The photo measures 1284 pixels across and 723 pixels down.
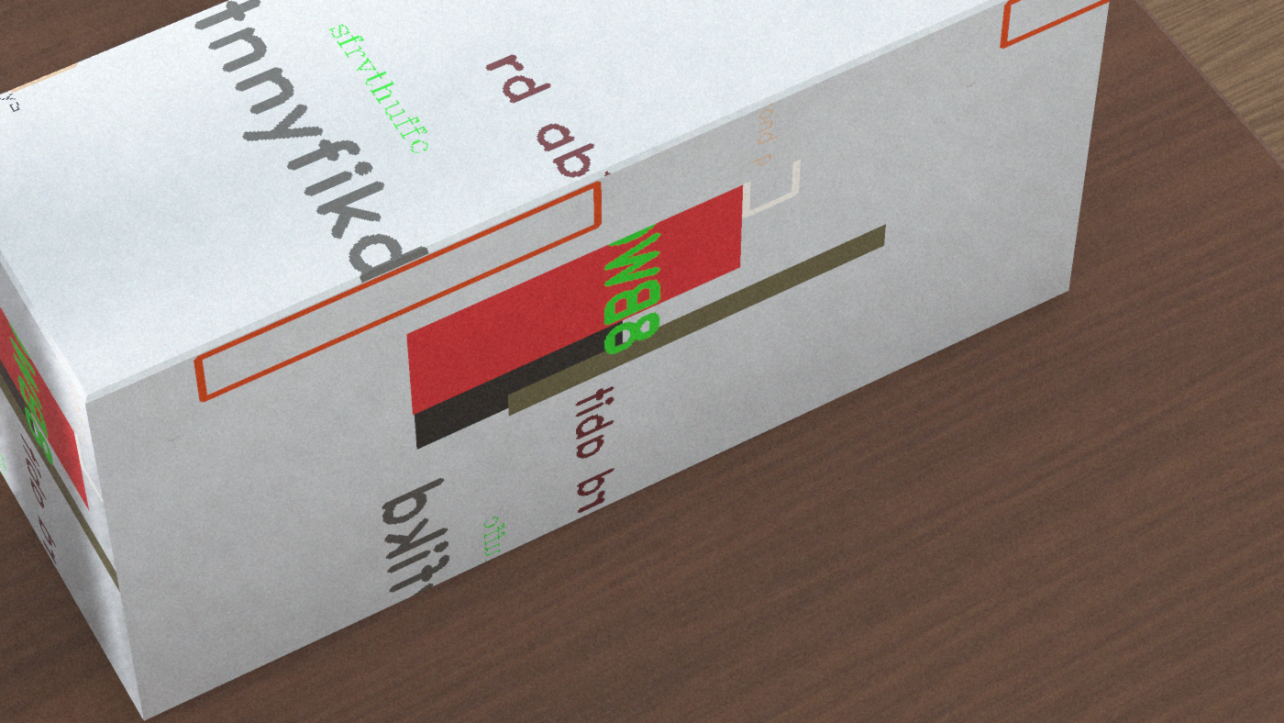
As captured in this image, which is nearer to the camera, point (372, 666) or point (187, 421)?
point (187, 421)

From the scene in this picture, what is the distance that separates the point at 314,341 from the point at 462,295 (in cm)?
2.6

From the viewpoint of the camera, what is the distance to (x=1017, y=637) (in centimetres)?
67.9

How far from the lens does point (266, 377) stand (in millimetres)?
615

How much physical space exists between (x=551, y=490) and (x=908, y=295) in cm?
7.0

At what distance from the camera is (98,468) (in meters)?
0.61

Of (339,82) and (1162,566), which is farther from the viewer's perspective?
(1162,566)

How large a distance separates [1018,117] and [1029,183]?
20 millimetres

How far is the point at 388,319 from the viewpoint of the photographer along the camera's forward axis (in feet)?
2.04

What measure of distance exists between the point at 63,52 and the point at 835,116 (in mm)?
178

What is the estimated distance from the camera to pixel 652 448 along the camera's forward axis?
687mm

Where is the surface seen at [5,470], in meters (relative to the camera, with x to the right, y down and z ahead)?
(-0.108, 0.018, 0.692)

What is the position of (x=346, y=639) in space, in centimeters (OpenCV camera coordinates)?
(-4.9, 4.6, 67.8)

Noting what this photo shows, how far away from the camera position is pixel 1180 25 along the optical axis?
1.70m

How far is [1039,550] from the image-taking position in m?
0.69

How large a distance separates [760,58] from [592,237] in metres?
0.04

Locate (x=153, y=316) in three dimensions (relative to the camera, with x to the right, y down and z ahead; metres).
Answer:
(-0.072, -0.007, 0.605)

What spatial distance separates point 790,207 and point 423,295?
0.07 metres

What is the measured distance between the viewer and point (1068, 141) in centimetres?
68.4

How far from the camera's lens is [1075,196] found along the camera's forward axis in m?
0.70
